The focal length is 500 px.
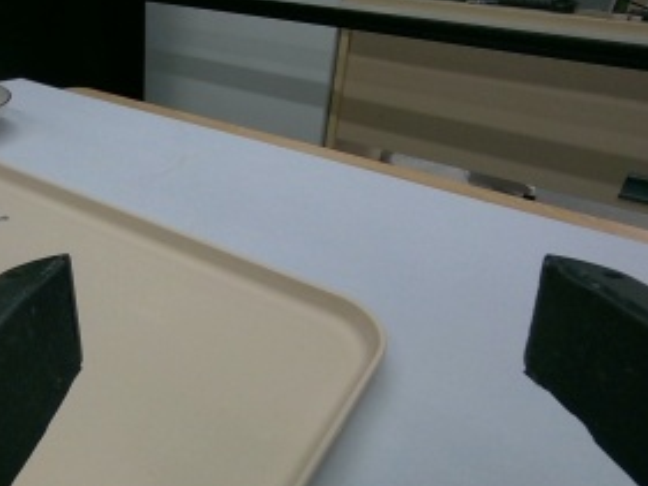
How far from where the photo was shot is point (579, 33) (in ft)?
3.705

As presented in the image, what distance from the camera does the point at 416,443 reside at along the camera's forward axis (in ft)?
0.651

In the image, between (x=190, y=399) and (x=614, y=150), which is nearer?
(x=190, y=399)

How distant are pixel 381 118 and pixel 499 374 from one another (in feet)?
4.314

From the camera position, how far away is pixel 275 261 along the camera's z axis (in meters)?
0.303

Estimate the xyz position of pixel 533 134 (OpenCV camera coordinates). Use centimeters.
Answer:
(52.6, -27.6, 135.4)

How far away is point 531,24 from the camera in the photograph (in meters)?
1.154

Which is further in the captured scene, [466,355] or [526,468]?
[466,355]

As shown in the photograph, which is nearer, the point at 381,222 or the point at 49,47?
the point at 381,222

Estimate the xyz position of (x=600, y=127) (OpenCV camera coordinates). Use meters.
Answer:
(0.655, -0.277, 1.295)

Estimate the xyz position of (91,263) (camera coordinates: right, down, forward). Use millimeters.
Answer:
(-131, 12, 267)

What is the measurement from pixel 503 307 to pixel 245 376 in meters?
0.159

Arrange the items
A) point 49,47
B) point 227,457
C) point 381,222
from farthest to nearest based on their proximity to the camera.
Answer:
1. point 49,47
2. point 381,222
3. point 227,457

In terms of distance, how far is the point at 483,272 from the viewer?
1.080 ft

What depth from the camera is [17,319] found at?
6.7 cm

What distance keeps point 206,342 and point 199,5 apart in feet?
4.054

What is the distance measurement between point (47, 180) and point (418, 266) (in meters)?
0.257

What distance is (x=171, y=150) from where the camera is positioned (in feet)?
1.480

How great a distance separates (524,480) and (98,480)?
151 mm

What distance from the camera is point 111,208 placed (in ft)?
1.004

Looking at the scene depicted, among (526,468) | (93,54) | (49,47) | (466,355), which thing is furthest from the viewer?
(93,54)

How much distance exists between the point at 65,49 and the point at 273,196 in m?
1.009

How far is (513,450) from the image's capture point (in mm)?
204
